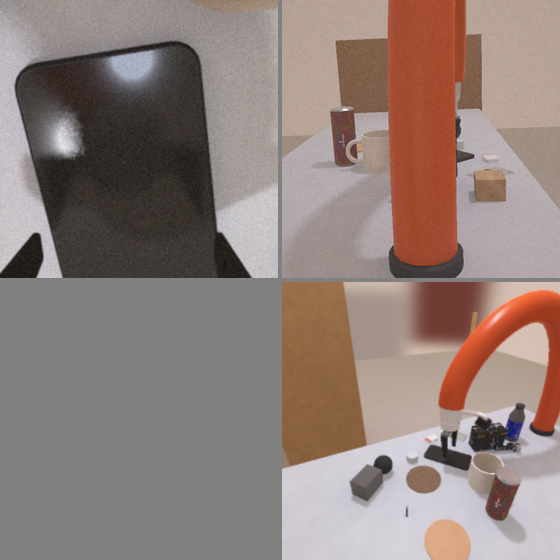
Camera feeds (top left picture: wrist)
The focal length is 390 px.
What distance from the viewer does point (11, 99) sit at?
0.160 m

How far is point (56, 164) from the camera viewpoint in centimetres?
15.9

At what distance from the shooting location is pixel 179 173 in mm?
162

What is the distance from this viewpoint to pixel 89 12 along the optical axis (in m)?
0.151

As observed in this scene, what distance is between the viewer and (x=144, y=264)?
17.4cm

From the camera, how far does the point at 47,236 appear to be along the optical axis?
0.584 ft

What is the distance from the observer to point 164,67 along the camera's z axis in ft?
0.490

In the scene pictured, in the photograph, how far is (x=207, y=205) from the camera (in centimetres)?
16.6
